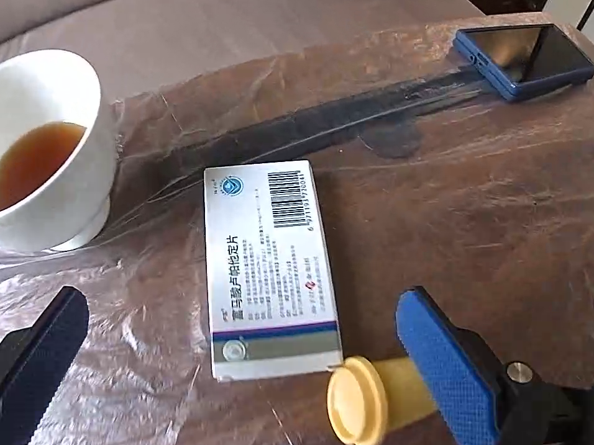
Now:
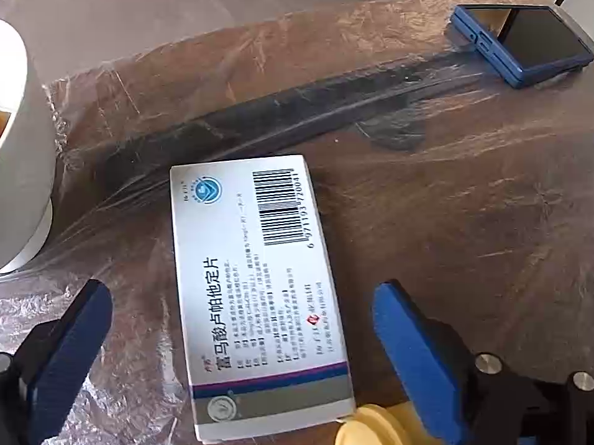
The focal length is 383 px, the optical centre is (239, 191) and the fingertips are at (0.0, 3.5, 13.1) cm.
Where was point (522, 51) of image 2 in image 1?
[523, 68]
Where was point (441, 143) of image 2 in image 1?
[435, 151]
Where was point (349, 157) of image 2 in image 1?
[351, 163]
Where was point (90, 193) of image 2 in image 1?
[141, 190]
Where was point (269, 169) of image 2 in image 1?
[282, 171]
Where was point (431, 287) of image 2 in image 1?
[418, 271]
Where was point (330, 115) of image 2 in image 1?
[336, 130]
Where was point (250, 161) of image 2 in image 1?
[266, 165]
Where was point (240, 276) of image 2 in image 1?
[254, 250]
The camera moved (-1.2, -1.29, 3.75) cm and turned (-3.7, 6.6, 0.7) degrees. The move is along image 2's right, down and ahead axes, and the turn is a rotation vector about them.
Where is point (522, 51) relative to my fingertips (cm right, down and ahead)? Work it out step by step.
Same point in image 1: (523, 68)
Lens distortion: too large to triangulate
Depth by eye ≈ 18.9 cm
Right of the camera ≈ 18.7 cm
Down from the camera ≈ -9.3 cm
From the fingertips = (right, down, depth) - fingertips = (18.7, -9.3, 18.9) - (0.0, 3.5, 13.1) = (18.7, -12.8, 5.8) cm
If I closed now, would that point be between the fingertips? no
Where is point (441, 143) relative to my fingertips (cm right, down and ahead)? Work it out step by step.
Same point in image 1: (435, 151)
Lens distortion: large, but it has little effect on this depth
Without the rotation = (435, 151) rotated by (3.7, -6.6, -0.7) degrees = (383, 126)
Shift in x = 383 - 441 = -58 px
Pixels from centre = 383 - 239 = 144 px
Depth = (focal length * move right - pixels from centre * move ahead) / shift = (383 * (-1.2) - 144 * 3.75) / (-58) = (-459.6 - 540) / (-58) = -999.6 / (-58) = 17.2 cm
Right of the camera ≈ 10.1 cm
Down from the camera ≈ -2.4 cm
From the fingertips = (right, down, depth) - fingertips = (10.1, -2.4, 17.2) - (0.0, 3.5, 13.1) = (10.1, -5.9, 4.1) cm
If I closed now, would that point be between the fingertips? no
